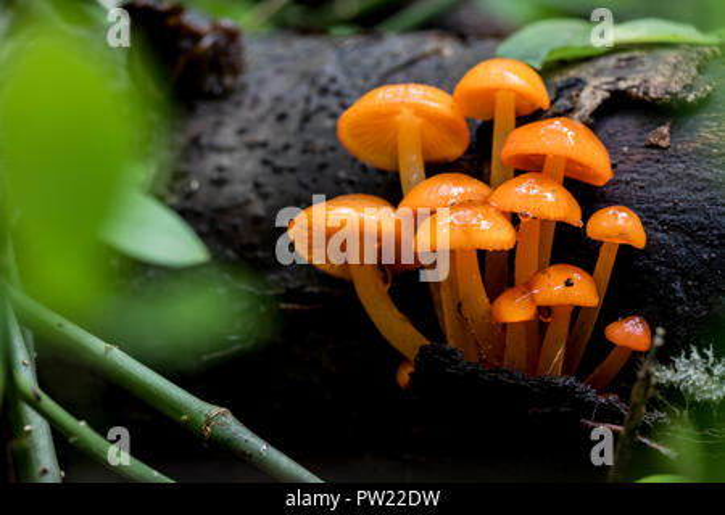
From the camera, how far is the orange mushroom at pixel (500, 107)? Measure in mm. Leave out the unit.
172

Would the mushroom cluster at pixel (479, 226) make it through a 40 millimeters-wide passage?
No.

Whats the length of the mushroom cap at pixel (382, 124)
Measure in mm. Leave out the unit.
25

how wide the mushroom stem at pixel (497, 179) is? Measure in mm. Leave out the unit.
4

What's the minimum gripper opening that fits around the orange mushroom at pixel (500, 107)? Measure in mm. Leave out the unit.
16

